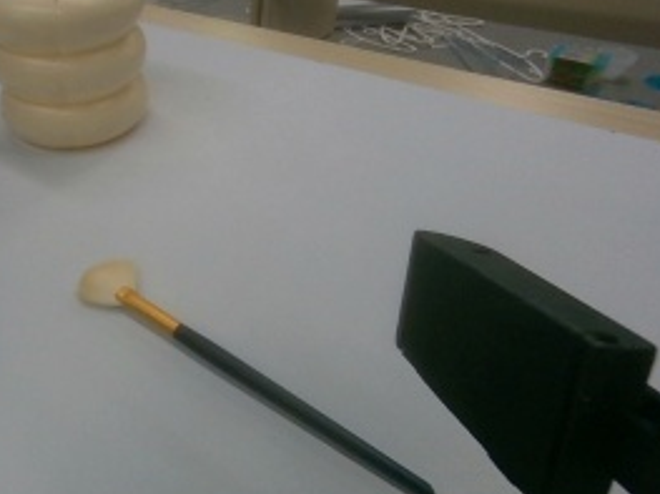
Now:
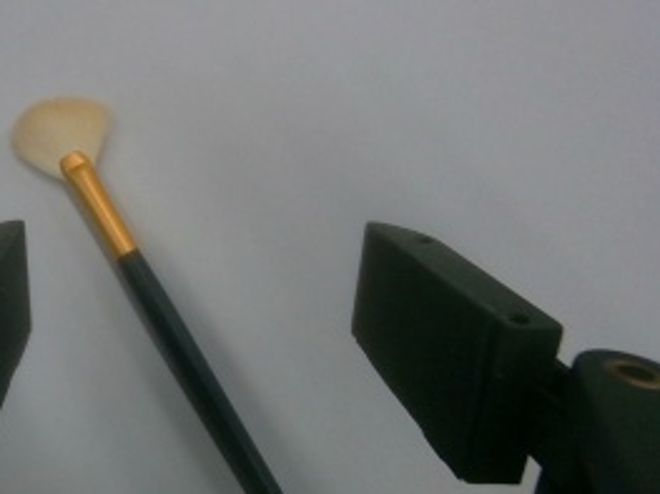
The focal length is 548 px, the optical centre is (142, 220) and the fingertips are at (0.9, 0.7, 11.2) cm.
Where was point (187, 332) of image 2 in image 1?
[241, 362]
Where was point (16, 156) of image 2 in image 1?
[83, 302]
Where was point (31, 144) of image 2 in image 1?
[92, 291]
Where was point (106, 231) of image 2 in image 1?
[158, 321]
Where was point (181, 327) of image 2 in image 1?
[235, 360]
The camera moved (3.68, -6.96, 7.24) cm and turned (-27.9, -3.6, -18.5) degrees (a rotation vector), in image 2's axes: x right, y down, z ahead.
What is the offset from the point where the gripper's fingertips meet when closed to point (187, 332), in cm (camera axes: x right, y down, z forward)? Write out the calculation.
In image 1: (241, 362)
Lens distortion: small
Without the rotation = (241, 362) rotated by (27.9, 3.6, 18.5) degrees = (268, 124)
Parallax in y = 124 - 332 = -208 px
Pixels from centre = 124 - 220 = -96 px
Depth = (focal length * move down - pixels from centre * move ahead) / parallax = (548 * (-6.96) - (-96) * 7.24) / (-208) = (-3814.08 - (-695.04)) / (-208) = -3119.04 / (-208) = 15.0 cm
Right of the camera = (x - centre x) * depth / focal length = (187 - 142) * 15.0 / 548 = 1.2 cm
Down from the camera = (y - centre y) * depth / focal length = (332 - 220) * 15.0 / 548 = 3.1 cm
Offset = (right, down, depth) - fingertips = (1.2, 3.1, 15.0) - (0.9, 0.7, 11.2) = (0.3, 2.4, 3.8) cm
Between the fingers? no
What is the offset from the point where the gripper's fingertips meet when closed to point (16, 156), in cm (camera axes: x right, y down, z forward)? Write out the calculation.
In image 1: (83, 302)
Lens distortion: small
Without the rotation = (83, 302) rotated by (27.9, 3.6, 18.5) degrees = (136, 13)
Parallax in y = 13 - 156 = -143 px
Pixels from centre = 13 - 220 = -207 px
Depth = (focal length * move down - pixels from centre * move ahead) / parallax = (548 * (-6.96) - (-207) * 7.24) / (-143) = (-3814.08 - (-1498.68)) / (-143) = -2315.4 / (-143) = 16.2 cm
Right of the camera = (x - centre x) * depth / focal length = (16 - 142) * 16.2 / 548 = -3.7 cm
Down from the camera = (y - centre y) * depth / focal length = (156 - 220) * 16.2 / 548 = -1.9 cm
Offset = (right, down, depth) - fingertips = (-3.7, -1.9, 16.2) - (0.9, 0.7, 11.2) = (-4.6, -2.6, 5.0) cm
Between the fingers? no
